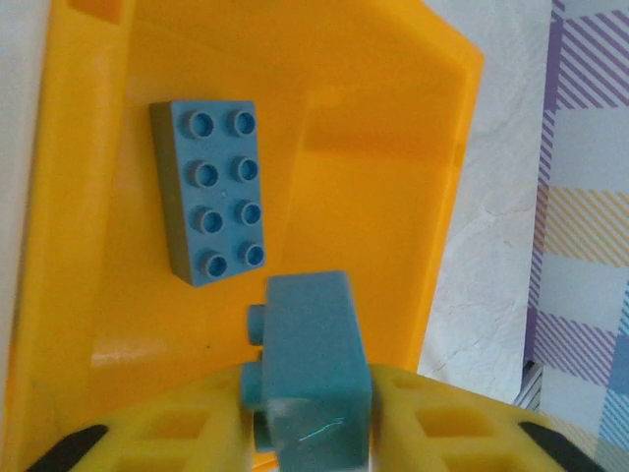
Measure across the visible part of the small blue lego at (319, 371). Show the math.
Real span ≈ 2.5 cm
Edges: (242, 371), (369, 371)
Span in pixels = 369 - 242 = 127 px
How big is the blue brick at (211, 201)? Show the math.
Real span ≈ 6.2 cm
Edges: (201, 101), (219, 279)
Span in pixels = √((219 - 201)² + (279 - 101)²) = 179 px
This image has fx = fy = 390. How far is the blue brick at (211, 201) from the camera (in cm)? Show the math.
Distance from the camera = focal length · real span / span in pixels = 390 · 6.2 / 179 = 13.5 cm
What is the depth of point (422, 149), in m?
0.131
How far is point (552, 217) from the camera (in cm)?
46.3
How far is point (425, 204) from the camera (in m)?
0.130
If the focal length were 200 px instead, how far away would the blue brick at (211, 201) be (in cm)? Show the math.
Distance from the camera = focal length · real span / span in pixels = 200 · 6.2 / 179 = 6.9 cm
